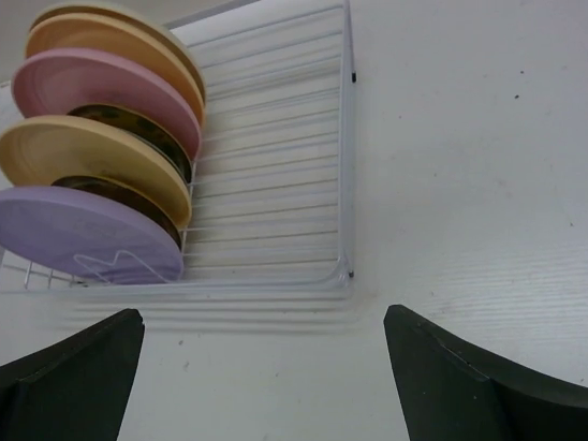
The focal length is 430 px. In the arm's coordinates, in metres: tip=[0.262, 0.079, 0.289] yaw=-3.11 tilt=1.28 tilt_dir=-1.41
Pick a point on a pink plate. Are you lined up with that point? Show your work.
Pink plate: pixel (57, 81)
Where the gripper would land if it went straight down: (391, 382)
Error right in the picture: about -0.279 m
Error up in the picture: about 0.297 m
Picture right, in the arm's axes = (cos(yaw), sin(yaw)) = (cos(-3.11), sin(-3.11)) = (-1.000, -0.032)
Picture up, in the arm's axes = (-sin(yaw), cos(yaw)) = (0.032, -1.000)
Move = error right * picture right + error up * picture up = -0.279 * (-1.000, -0.032) + 0.297 * (0.032, -1.000) = (0.289, -0.288) m
Goal = tip + move = (0.262, 0.079) + (0.289, -0.288) = (0.551, -0.209) m
Distance to move = sqrt(0.289^2 + (-0.288)^2) = 0.408 m
Lined up (within 0.02 m)? 0.408 >= 0.02, so no
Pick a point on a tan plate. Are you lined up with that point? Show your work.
Tan plate: pixel (41, 150)
Where the gripper would land if it went straight down: (391, 382)
Error right in the picture: about -0.294 m
Error up in the picture: about 0.222 m
Picture right, in the arm's axes = (cos(yaw), sin(yaw)) = (cos(-3.11), sin(-3.11)) = (-1.000, -0.032)
Picture up, in the arm's axes = (-sin(yaw), cos(yaw)) = (0.032, -1.000)
Move = error right * picture right + error up * picture up = -0.294 * (-1.000, -0.032) + 0.222 * (0.032, -1.000) = (0.301, -0.213) m
Goal = tip + move = (0.262, 0.079) + (0.301, -0.213) = (0.563, -0.134) m
Distance to move = sqrt(0.301^2 + (-0.213)^2) = 0.369 m
Lined up (within 0.02 m)? 0.369 >= 0.02, so no
